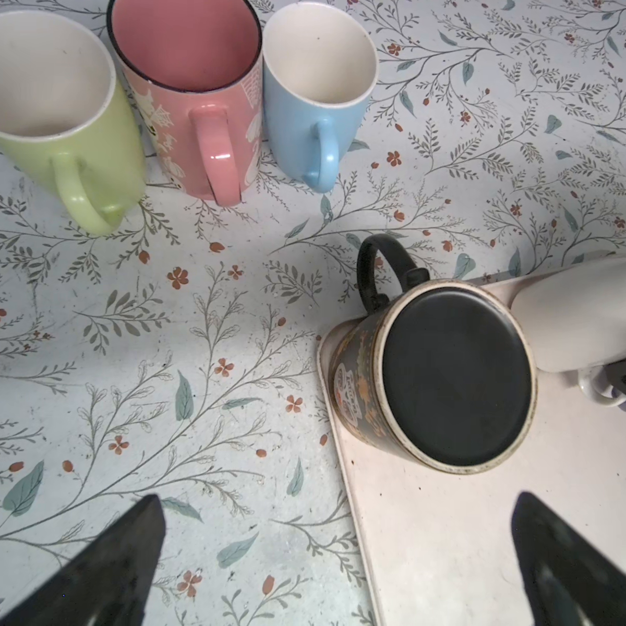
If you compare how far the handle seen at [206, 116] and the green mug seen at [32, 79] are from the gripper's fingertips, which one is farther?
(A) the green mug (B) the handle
A

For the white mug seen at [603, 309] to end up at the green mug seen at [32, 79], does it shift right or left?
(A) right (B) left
B

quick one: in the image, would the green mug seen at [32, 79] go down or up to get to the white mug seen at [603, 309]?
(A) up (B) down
B

